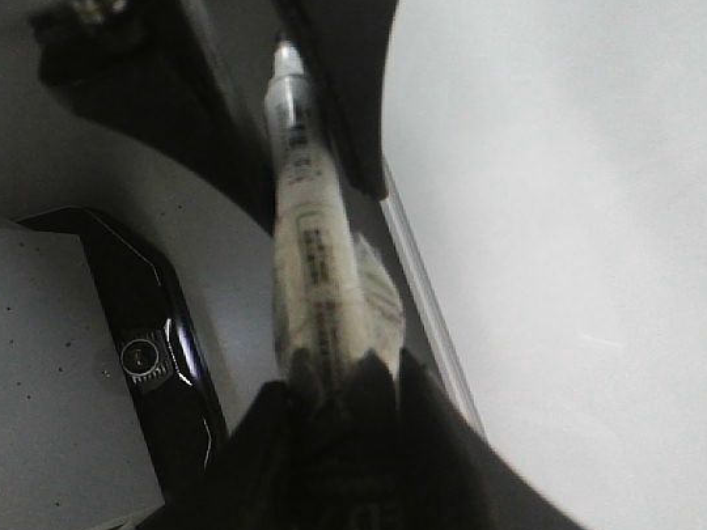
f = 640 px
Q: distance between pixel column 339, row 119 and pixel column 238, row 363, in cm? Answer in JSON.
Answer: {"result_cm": 94.8}
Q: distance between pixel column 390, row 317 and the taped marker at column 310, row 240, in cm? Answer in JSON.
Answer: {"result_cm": 2.4}
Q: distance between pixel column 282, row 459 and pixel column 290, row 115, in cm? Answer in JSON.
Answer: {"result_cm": 8.5}
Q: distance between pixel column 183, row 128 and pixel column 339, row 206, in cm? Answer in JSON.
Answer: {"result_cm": 3.6}
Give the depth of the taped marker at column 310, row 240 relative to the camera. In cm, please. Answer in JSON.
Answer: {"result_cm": 13.1}
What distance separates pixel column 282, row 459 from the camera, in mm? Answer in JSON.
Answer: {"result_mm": 91}
